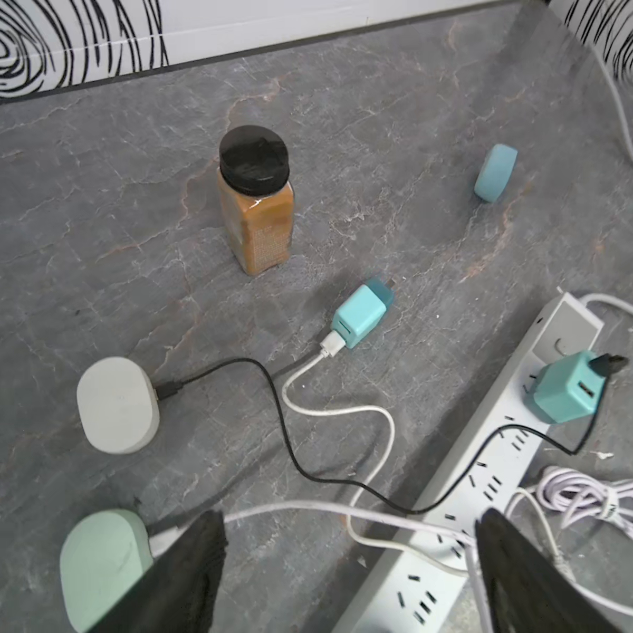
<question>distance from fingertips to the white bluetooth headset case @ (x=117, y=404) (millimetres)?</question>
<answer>Around 198 millimetres to the white bluetooth headset case @ (x=117, y=404).</answer>
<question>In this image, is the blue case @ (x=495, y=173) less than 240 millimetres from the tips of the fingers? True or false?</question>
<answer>False</answer>
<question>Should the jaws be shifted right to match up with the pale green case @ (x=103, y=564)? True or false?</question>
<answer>False</answer>
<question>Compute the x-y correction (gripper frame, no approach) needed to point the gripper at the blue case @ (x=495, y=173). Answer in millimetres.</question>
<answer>To line the gripper up with the blue case @ (x=495, y=173) in its own frame, it should move 150 millimetres right and 50 millimetres up.</answer>
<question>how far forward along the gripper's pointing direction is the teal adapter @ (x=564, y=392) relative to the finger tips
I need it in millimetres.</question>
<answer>That'd be 131 millimetres.</answer>
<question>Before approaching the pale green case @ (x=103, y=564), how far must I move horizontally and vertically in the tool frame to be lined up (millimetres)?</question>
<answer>To center the pale green case @ (x=103, y=564) on the tool axis, the gripper moves 138 millimetres left and 117 millimetres down.</answer>
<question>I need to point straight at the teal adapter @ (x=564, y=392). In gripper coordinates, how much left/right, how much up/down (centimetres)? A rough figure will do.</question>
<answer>The sideways and vertical offset from the gripper's axis to the teal adapter @ (x=564, y=392) is 15 centimetres right and 6 centimetres down.</answer>
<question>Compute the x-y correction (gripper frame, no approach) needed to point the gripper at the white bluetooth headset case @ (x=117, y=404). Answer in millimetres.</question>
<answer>The alignment correction needed for the white bluetooth headset case @ (x=117, y=404) in gripper coordinates is 148 millimetres left and 60 millimetres down.</answer>
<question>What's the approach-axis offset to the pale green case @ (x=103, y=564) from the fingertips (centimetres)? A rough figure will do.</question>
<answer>6 centimetres ahead.</answer>
